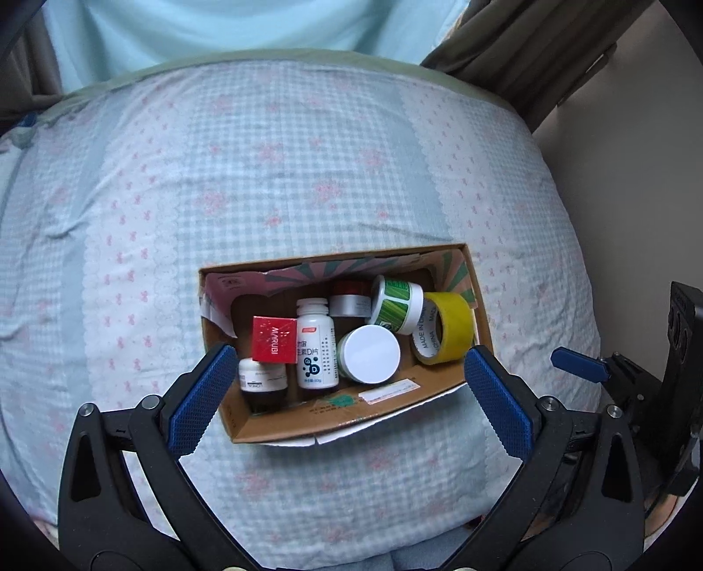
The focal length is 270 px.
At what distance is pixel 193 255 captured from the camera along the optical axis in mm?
321

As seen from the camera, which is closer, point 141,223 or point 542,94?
point 141,223

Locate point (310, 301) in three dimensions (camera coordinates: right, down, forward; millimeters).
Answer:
(-48, 37, 315)

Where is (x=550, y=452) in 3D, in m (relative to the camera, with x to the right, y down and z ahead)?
(0.055, 0.051, 0.046)

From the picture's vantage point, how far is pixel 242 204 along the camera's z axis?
14.01 inches

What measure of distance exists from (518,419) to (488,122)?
73.2 cm

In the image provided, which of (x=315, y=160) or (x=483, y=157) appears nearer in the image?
(x=315, y=160)

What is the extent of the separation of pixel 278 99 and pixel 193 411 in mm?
502

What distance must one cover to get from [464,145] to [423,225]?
254 mm

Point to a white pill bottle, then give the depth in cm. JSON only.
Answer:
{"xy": [315, 346], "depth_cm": 29.3}

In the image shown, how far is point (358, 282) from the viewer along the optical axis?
0.338 m

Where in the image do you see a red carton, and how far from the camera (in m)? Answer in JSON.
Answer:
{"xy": [273, 339], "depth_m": 0.228}

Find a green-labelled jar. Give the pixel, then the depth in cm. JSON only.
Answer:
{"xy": [397, 303], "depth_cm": 31.1}

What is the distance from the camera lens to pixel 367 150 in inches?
17.22

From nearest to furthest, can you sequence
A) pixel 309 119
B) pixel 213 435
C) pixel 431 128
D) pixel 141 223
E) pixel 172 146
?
1. pixel 213 435
2. pixel 141 223
3. pixel 172 146
4. pixel 309 119
5. pixel 431 128

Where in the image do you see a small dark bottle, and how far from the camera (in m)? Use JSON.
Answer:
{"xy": [263, 382], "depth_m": 0.259}

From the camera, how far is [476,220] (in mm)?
466

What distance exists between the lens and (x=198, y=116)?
0.369 m

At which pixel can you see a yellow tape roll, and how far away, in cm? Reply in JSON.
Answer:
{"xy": [444, 327], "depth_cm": 29.5}

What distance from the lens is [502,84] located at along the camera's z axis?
64.3 centimetres

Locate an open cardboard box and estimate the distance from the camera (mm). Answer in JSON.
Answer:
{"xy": [281, 428], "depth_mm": 224}

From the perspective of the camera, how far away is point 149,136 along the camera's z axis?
335mm

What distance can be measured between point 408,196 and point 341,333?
248mm
